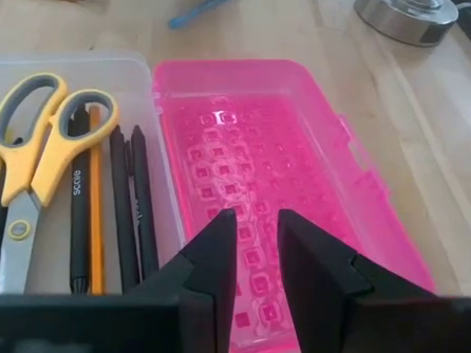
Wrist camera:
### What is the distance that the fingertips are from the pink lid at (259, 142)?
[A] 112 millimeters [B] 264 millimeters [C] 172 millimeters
[C] 172 millimeters

